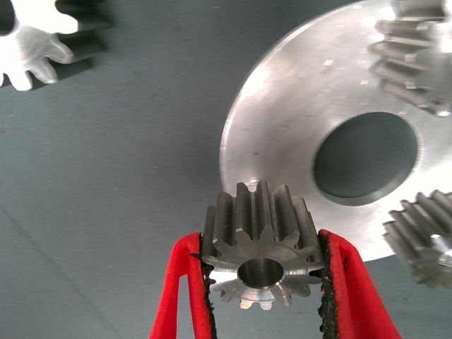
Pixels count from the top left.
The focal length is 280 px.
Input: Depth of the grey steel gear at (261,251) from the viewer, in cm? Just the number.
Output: 8.3
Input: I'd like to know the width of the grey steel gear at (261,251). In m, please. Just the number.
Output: 0.036
